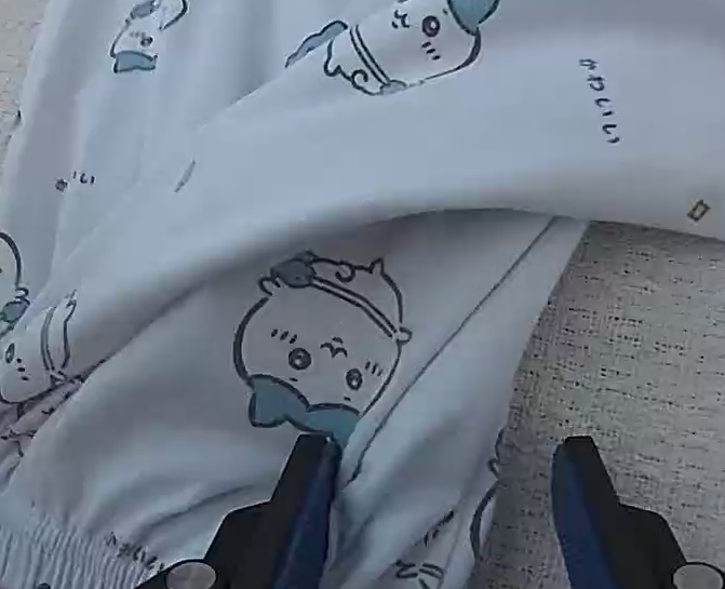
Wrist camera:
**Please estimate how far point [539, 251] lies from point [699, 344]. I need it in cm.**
Looks like 3.7 centimetres.

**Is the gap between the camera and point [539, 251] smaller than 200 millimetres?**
Yes.

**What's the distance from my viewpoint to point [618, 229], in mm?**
Around 130 millimetres.

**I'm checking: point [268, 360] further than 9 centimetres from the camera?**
Yes.

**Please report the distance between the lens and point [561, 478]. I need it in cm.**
Roughly 10.2 centimetres from the viewpoint.

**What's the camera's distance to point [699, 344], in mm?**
Somewhere near 117 millimetres.

